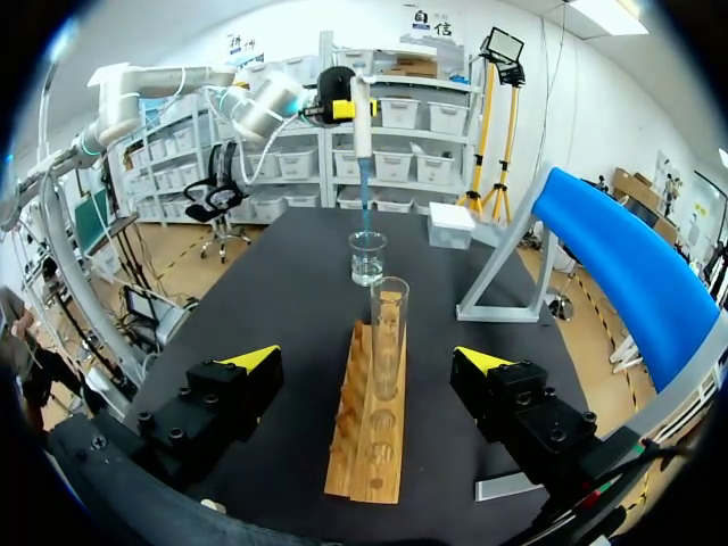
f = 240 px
- Which is farther out, the spot at (416,273) or the spot at (559,270)?
- the spot at (559,270)
- Depth estimate for the spot at (531,263), please. Round it.
- 1.9 m
- What's the distance to the spot at (240,241) from the camera position? Round it.
- 2.1 m
- how far away is the spot at (197,264) from the camera in this shot
Round it.
- 1.8 m
- Tell me the distance from the viewpoint to the spot at (261,251). Round it.
- 0.5 m
- Find the distance between the spot at (494,91) and the spot at (559,270). Round it.
- 1.8 m
- distance the spot at (416,273) and the spot at (261,251)
Round it.
- 0.4 m
